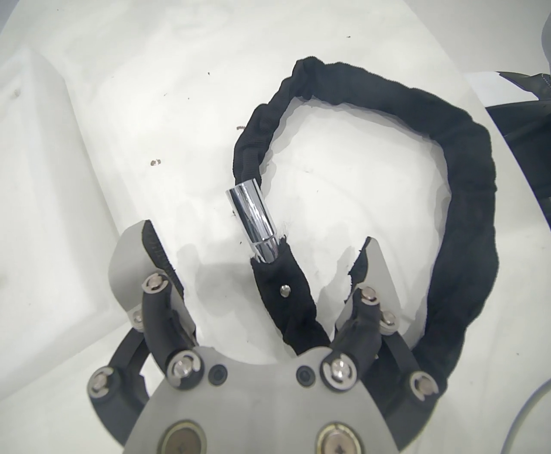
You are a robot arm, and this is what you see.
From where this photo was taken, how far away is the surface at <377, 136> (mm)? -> Approximately 161mm.
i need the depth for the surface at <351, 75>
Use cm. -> Approximately 15.1cm.
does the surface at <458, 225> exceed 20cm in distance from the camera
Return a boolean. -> False
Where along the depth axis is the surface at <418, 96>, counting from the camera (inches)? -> Approximately 5.5in.
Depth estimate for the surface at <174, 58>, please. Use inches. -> Approximately 8.3in.
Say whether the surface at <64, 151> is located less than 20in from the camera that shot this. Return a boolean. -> True
